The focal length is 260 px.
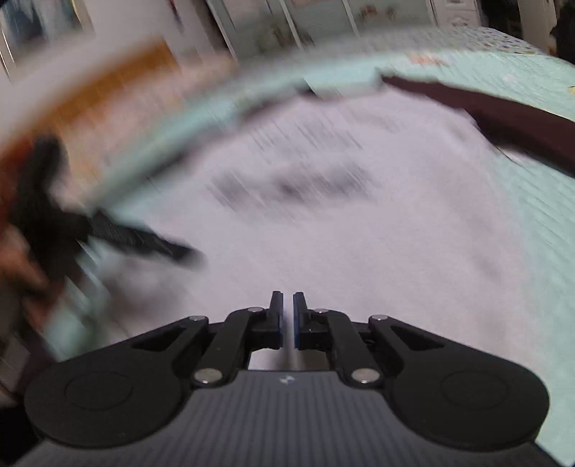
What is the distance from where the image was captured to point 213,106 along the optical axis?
2.570 ft

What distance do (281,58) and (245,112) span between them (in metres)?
0.927

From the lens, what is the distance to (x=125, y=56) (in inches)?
48.82

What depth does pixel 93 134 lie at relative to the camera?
0.866m

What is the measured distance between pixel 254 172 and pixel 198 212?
0.282ft

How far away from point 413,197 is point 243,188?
0.191m

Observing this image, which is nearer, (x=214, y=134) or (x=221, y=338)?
(x=221, y=338)

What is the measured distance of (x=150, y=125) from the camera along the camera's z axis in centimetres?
99.1

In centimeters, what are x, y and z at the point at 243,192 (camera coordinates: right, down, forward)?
(-5.1, -4.9, 30.5)

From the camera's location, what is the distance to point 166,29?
1596 millimetres

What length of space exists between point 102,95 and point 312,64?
1.277 metres

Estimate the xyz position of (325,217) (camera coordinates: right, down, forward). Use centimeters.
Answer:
(3.2, -1.4, 22.6)

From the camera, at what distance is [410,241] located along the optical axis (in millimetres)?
177

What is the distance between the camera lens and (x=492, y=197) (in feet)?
0.547

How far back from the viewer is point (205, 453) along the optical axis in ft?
0.103

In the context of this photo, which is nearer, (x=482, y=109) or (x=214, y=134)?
(x=482, y=109)

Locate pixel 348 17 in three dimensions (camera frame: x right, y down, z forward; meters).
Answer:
(0.512, -1.805, 1.637)

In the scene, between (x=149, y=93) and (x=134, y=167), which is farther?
(x=149, y=93)

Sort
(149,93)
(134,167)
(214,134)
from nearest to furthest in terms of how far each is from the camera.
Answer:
1. (214,134)
2. (134,167)
3. (149,93)

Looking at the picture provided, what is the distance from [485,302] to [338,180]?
17.6 centimetres

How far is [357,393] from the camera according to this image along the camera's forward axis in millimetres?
50

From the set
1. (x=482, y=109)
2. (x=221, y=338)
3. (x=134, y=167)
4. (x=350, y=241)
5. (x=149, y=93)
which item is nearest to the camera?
(x=221, y=338)

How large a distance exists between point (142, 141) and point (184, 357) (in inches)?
41.23
